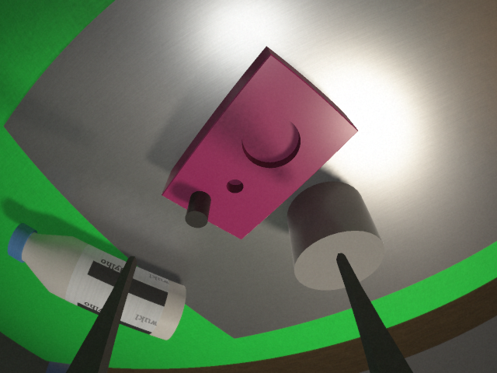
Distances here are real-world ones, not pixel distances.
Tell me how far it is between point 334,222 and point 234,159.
2.4 inches

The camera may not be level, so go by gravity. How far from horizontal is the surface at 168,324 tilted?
38 degrees

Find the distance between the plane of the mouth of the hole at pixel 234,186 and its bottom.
0.3 inches

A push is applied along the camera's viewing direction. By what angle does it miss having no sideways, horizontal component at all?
36 degrees

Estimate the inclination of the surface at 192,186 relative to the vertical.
90 degrees

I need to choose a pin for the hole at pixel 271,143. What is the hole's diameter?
1.0 inches

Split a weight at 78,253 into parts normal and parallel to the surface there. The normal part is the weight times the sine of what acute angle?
4 degrees

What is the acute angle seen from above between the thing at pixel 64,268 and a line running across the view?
33 degrees

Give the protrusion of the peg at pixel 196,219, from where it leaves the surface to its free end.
0.6 inches

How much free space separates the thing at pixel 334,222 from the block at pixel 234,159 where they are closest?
0.7 inches

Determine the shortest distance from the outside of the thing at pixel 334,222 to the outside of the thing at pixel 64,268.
3.8 inches

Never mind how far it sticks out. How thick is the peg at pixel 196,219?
0.4 inches

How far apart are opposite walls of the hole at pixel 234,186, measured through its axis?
0.3 inches

